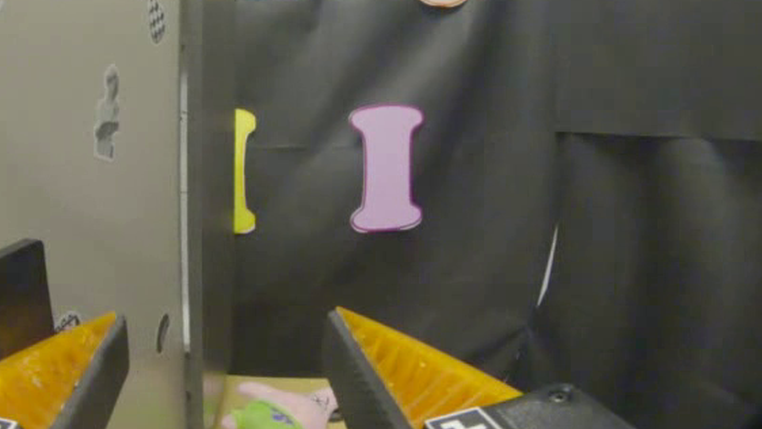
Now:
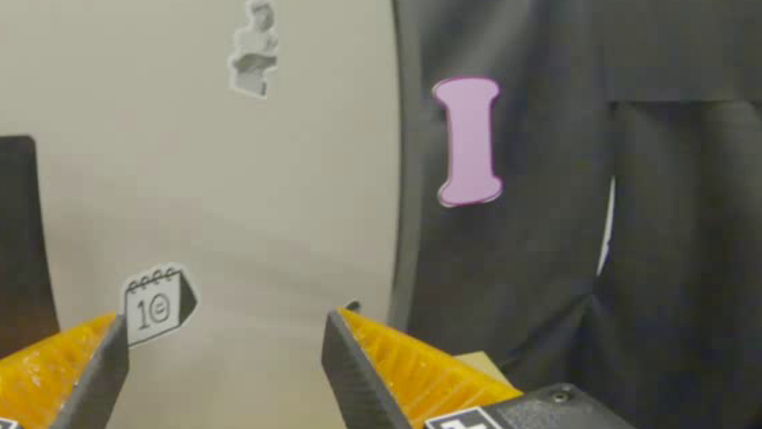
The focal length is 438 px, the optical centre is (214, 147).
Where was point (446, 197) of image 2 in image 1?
[359, 223]
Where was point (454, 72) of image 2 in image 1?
[376, 99]
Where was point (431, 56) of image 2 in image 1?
[353, 82]
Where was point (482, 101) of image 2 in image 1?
[402, 129]
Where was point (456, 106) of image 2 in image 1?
[373, 134]
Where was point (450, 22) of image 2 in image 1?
[379, 47]
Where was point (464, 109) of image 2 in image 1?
[382, 136]
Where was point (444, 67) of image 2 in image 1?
[366, 93]
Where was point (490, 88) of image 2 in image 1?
[412, 116]
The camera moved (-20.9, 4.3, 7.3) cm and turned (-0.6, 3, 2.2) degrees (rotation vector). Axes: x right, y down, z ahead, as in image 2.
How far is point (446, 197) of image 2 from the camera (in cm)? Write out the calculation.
In image 1: (359, 223)
Lens distortion: too large to triangulate
Estimated depth ≈ 80.6 cm
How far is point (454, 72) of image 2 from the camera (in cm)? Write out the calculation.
In image 1: (376, 99)
Lens distortion: too large to triangulate
Estimated depth ≈ 78.4 cm
